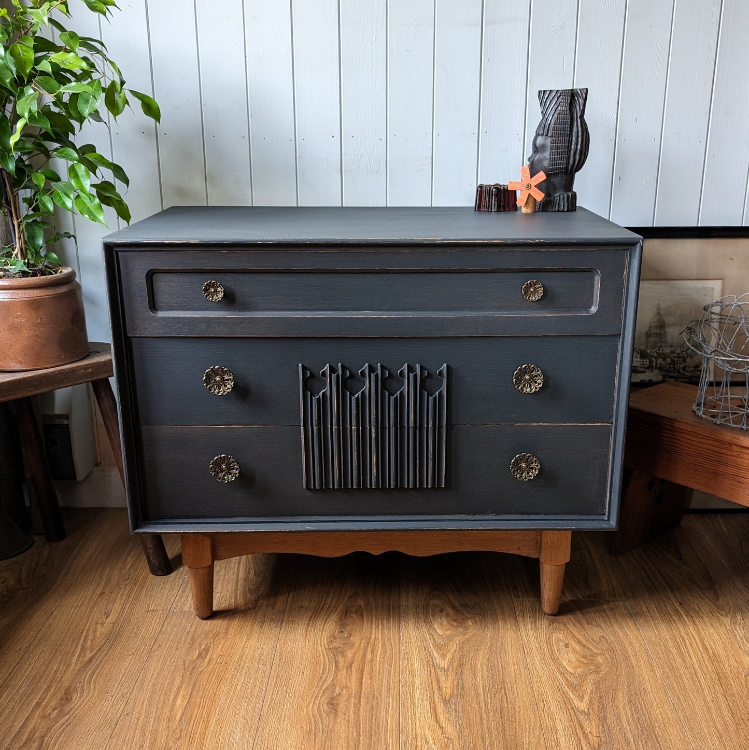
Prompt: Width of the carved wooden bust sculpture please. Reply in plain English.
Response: The carved wooden bust sculpture has a width of 0.3 ft.

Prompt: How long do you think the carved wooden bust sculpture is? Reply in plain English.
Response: Measured end to end, the carved wooden bust sculpture is approximately 0.7 ft.

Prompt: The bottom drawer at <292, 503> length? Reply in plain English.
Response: From one end to the other, the bottom drawer at <292, 503> is roughly 2.4 ft.

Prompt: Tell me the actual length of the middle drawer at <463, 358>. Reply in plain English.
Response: The real-world length of the middle drawer at <463, 358> comes to approximately 2.4 ft.

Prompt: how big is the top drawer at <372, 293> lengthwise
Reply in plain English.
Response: The length of the top drawer at <372, 293> is about 2.4 ft.

